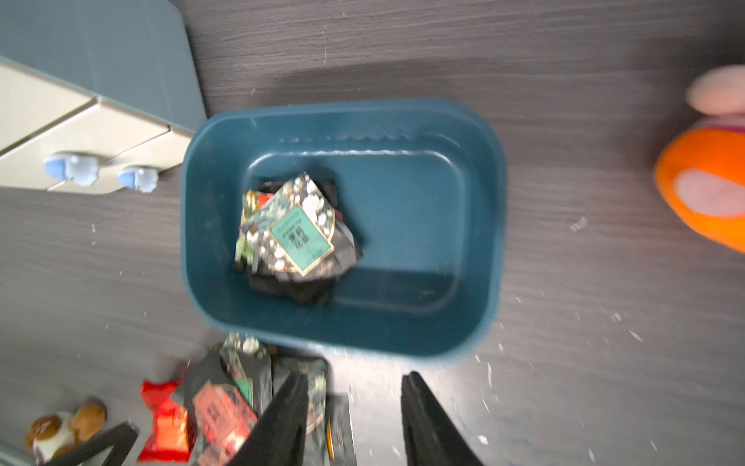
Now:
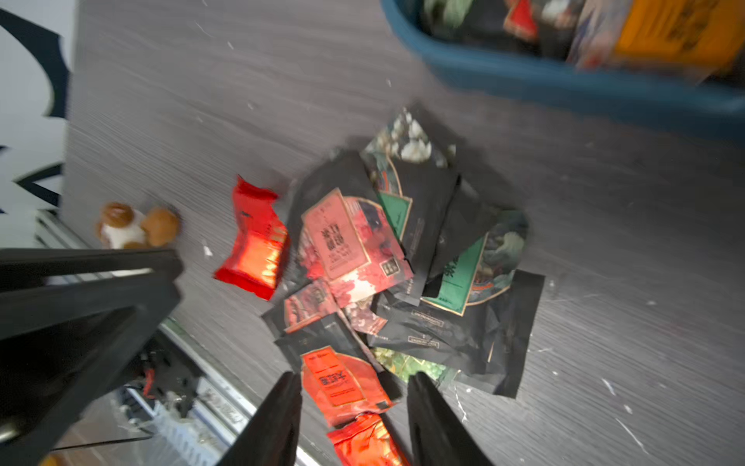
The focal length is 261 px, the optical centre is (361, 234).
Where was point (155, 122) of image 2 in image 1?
[68, 333]
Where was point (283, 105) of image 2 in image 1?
[169, 311]
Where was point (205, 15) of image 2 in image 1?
[97, 253]
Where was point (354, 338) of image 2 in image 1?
out of view
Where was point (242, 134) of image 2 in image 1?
[143, 334]
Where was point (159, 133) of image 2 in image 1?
[73, 341]
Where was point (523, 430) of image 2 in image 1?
out of view
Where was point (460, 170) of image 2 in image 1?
hidden
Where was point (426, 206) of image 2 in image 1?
[260, 383]
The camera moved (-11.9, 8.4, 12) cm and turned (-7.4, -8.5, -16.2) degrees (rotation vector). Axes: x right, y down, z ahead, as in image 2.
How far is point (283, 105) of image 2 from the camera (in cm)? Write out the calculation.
Match in image 1: (169, 311)
Lens distortion: small, but non-square pixels can throw off triangulation
Estimated depth ≈ 21.8 cm
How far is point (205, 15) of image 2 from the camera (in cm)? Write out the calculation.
Match in image 1: (97, 253)
Lens distortion: small, but non-square pixels can throw off triangulation
Estimated depth ≈ 24.5 cm
